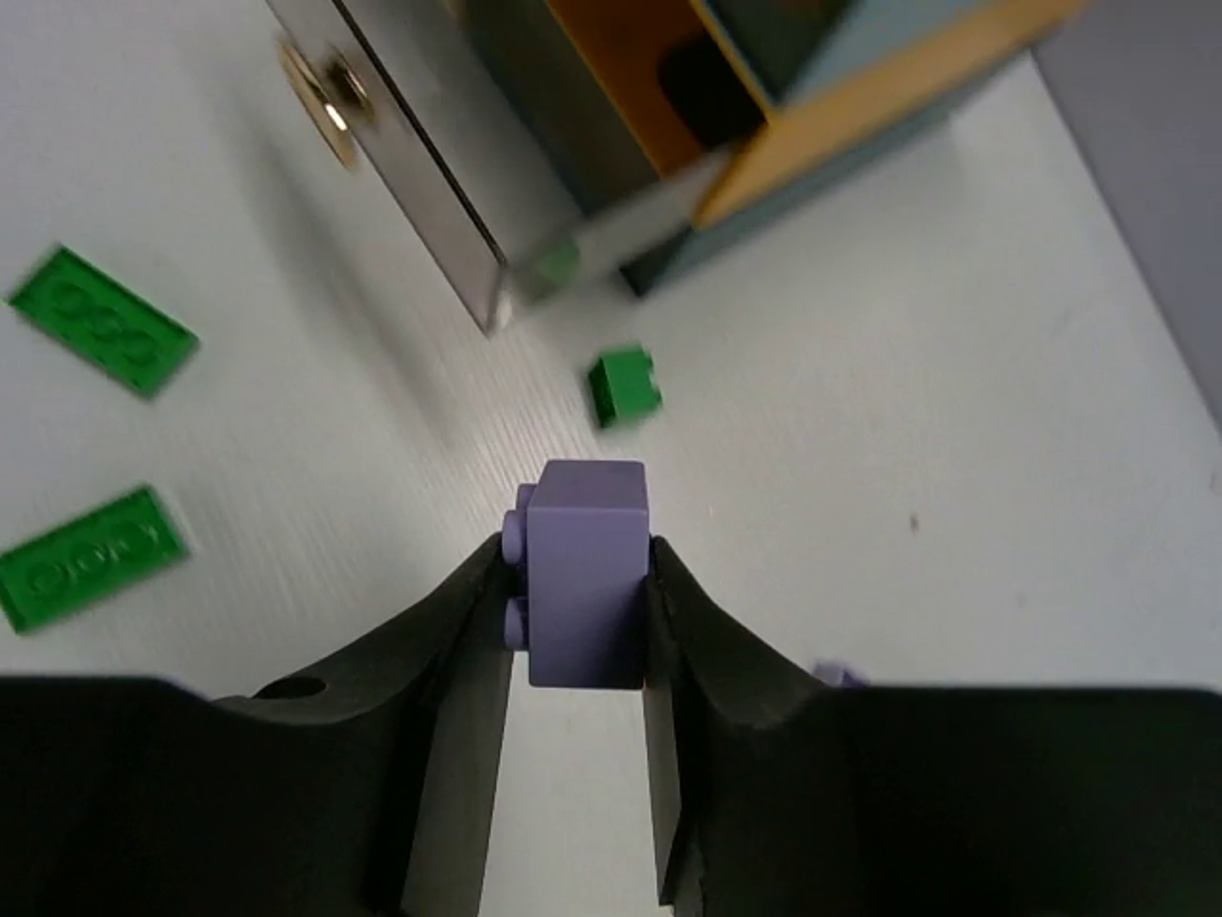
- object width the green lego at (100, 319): 0.032 meters
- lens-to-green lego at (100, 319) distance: 0.304 meters
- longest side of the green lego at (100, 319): 0.068 meters
